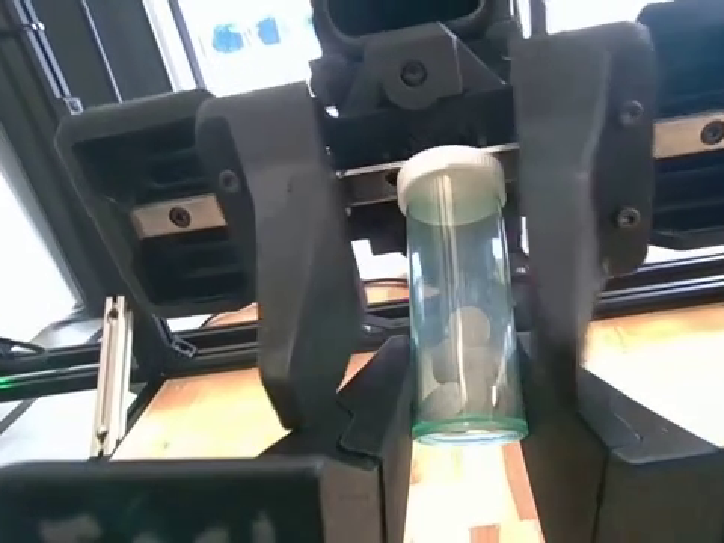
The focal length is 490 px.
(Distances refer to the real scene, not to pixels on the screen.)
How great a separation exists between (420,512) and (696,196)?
0.290m

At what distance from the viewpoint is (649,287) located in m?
0.493

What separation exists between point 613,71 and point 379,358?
76mm

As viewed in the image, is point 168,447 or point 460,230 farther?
point 168,447

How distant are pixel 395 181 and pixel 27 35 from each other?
0.446 meters

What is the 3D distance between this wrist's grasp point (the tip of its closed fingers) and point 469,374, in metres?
0.020

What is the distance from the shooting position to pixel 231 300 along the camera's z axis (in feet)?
0.480

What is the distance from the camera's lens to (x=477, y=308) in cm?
9.3

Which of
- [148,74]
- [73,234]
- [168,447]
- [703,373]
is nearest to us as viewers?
[703,373]

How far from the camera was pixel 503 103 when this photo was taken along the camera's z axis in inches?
4.37

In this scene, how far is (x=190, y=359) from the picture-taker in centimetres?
55.7

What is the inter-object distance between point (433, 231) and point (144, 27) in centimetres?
303.6

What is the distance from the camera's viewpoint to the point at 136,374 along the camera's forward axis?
1.844 feet

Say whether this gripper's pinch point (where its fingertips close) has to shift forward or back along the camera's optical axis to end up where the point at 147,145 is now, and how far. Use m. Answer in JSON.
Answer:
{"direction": "forward", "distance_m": 0.024}

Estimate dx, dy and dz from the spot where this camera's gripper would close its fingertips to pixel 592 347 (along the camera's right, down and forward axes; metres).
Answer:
(0.198, 0.055, 0.340)

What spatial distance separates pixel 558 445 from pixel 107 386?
0.514m

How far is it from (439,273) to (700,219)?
3.09 inches

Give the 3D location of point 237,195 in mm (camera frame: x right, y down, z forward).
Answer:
(-30, -19, 126)

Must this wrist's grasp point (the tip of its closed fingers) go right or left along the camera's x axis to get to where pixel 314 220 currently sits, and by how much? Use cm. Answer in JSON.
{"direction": "left", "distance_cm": 3.2}

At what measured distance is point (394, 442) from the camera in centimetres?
7.0

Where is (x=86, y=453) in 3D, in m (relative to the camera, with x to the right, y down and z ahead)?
(-0.252, 0.168, 0.479)

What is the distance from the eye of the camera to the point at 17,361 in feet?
2.052

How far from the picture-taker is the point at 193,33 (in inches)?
112.19

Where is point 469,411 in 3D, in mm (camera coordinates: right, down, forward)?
(19, 25, 84)

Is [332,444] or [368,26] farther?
[368,26]

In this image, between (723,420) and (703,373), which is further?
(703,373)

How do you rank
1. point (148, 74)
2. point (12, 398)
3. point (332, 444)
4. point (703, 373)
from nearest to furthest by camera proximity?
1. point (332, 444)
2. point (703, 373)
3. point (12, 398)
4. point (148, 74)
